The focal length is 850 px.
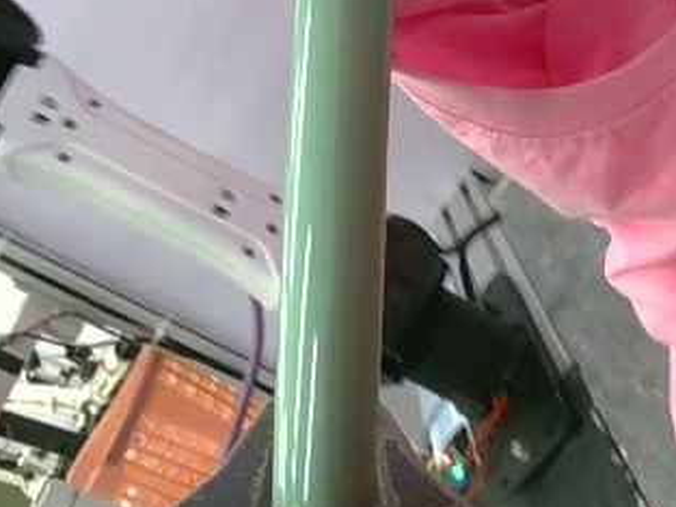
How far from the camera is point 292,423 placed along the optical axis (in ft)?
0.29

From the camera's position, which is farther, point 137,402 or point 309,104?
point 137,402

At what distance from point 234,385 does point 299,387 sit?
81.4cm

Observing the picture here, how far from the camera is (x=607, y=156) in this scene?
26.6 centimetres

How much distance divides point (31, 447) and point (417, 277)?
3.767ft

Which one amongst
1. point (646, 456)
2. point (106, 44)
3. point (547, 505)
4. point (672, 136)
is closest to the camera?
point (672, 136)

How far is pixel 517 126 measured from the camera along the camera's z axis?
0.25 metres

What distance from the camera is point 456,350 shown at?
0.50 meters

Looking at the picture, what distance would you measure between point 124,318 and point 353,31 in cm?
77.7

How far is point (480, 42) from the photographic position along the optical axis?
0.809 ft

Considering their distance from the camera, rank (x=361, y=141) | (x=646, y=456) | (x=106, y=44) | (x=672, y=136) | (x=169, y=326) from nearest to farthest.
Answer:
(x=361, y=141), (x=672, y=136), (x=646, y=456), (x=106, y=44), (x=169, y=326)

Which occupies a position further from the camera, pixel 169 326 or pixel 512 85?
pixel 169 326

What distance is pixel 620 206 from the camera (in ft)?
0.93

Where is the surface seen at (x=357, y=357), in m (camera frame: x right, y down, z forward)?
(0.002, 0.011, 0.091)

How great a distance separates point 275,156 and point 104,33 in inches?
7.22

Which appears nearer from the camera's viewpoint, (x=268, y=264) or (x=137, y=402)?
(x=268, y=264)

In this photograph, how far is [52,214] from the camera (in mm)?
813

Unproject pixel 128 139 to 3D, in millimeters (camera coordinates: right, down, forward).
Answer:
(-111, -60, 452)

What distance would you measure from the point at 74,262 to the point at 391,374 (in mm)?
441

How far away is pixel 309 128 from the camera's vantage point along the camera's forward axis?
96 millimetres

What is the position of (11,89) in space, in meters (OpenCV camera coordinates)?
(-0.168, -0.084, 0.442)

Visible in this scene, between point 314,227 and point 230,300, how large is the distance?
770 millimetres

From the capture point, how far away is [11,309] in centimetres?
83.5
